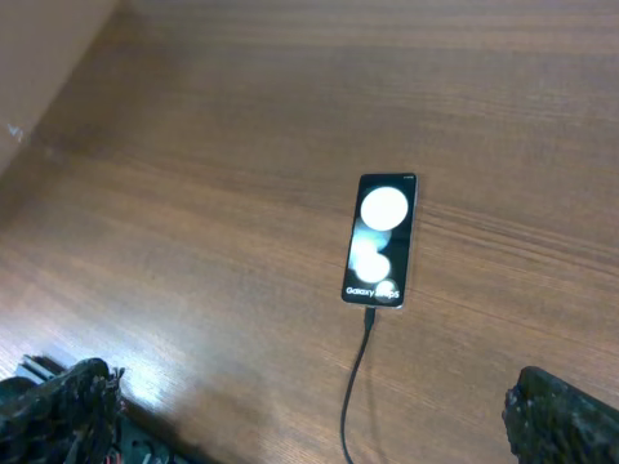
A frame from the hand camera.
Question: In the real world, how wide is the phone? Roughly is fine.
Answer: ~7 cm

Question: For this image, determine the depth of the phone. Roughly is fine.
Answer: ~51 cm

